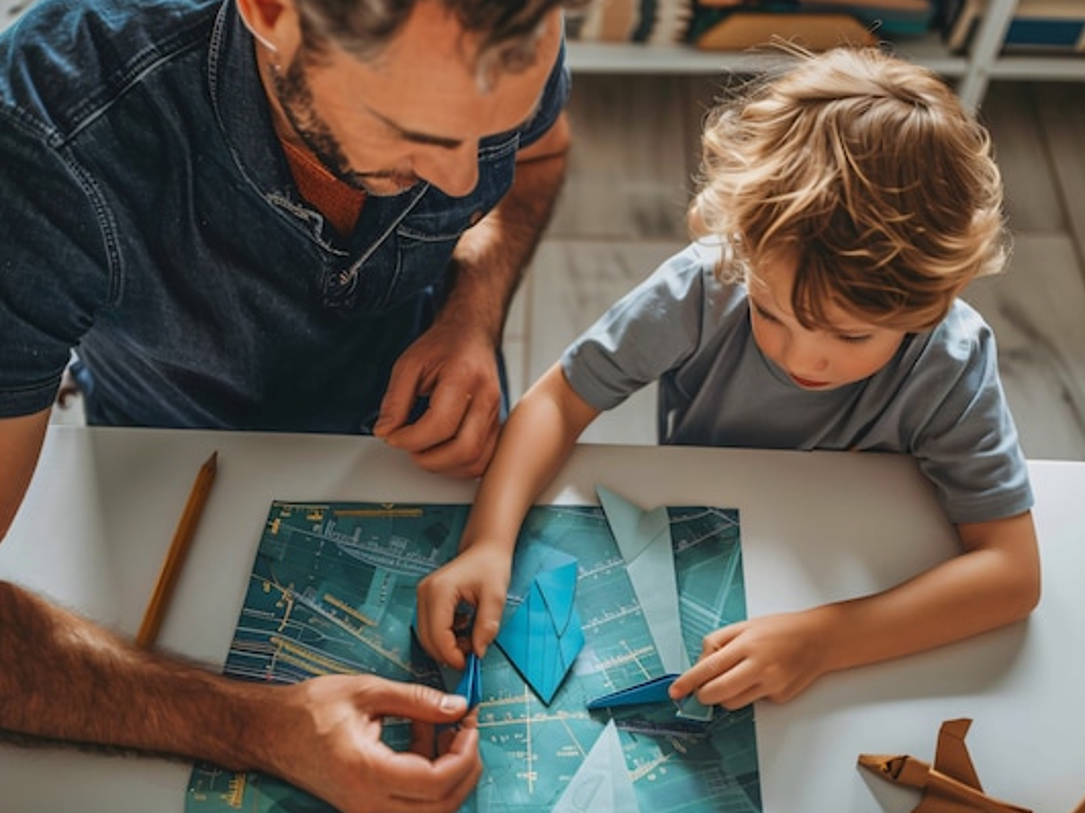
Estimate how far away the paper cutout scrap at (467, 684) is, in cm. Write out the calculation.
Edge pixels: (470, 653), (468, 708)
True size across the view ~ 4.2 cm
Apparent size = sqrt((470 - 468)**2 + (708 - 653)**2) = 55 px
Focal length ~ 1090 px
Depth = focal length * true size / apparent size = 1090 * 4.2 / 55 = 83.2 cm
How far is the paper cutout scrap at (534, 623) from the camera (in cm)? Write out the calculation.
Edge pixels: (576, 562), (514, 668)
True size across the view ~ 10.0 cm
Apparent size = sqrt((576 - 514)**2 + (668 - 562)**2) = 123 px
Depth = focal length * true size / apparent size = 1090 * 10.0 / 123 = 88.6 cm
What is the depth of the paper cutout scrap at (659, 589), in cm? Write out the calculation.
Edge pixels: (602, 485), (594, 709)
True size across the view ~ 18.7 cm
Apparent size = sqrt((602 - 594)**2 + (709 - 485)**2) = 224 px
Depth = focal length * true size / apparent size = 1090 * 18.7 / 224 = 91.0 cm
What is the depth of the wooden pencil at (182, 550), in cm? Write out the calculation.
Edge pixels: (214, 452), (141, 649)
True size across the view ~ 17.3 cm
Apparent size = sqrt((214 - 141)**2 + (649 - 452)**2) = 210 px
Depth = focal length * true size / apparent size = 1090 * 17.3 / 210 = 89.8 cm
